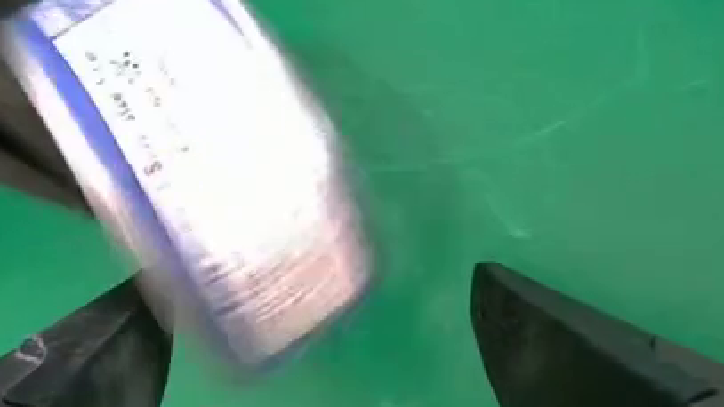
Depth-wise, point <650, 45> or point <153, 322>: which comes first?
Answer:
point <153, 322>
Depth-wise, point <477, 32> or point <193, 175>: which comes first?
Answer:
point <193, 175>
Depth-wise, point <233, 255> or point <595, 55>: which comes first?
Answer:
point <233, 255>
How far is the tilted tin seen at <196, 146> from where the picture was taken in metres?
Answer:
0.093 meters
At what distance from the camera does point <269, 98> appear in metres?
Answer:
0.099 meters
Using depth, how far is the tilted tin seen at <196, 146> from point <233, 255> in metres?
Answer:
0.019 meters
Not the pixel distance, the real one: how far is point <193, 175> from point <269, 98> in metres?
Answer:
0.019 meters
